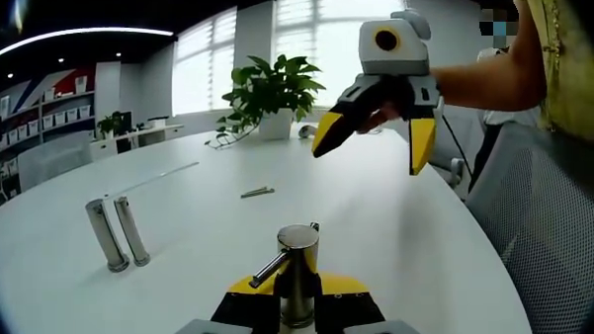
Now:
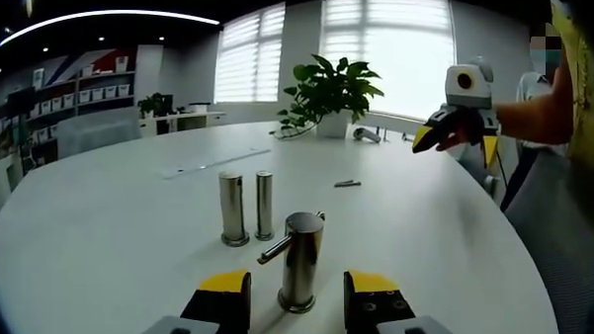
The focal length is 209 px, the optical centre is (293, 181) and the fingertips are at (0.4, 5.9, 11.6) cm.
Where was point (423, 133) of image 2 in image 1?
[331, 123]
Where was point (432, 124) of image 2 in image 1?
[342, 107]
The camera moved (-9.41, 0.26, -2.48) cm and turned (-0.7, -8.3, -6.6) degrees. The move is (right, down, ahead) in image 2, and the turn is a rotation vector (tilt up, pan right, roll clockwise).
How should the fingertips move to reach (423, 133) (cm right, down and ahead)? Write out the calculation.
Match in image 1: (331, 123)
Lens distortion: too large to triangulate
Depth ~ 23.8 cm
Right of the camera ~ 17.5 cm
Down from the camera ~ -6.5 cm
From the fingertips = (right, down, depth) - fingertips = (17.5, -6.5, 23.8) - (0.4, 5.9, 11.6) = (17.1, -12.4, 12.2) cm
Is that point where the fingertips would close? no
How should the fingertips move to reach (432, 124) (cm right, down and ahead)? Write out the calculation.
Match in image 1: (342, 107)
Lens distortion: too large to triangulate
Depth ~ 23.7 cm
Right of the camera ~ 19.3 cm
Down from the camera ~ -8.1 cm
From the fingertips = (right, down, depth) - fingertips = (19.3, -8.1, 23.7) - (0.4, 5.9, 11.6) = (18.9, -14.0, 12.1) cm
Is that point where the fingertips would close? no
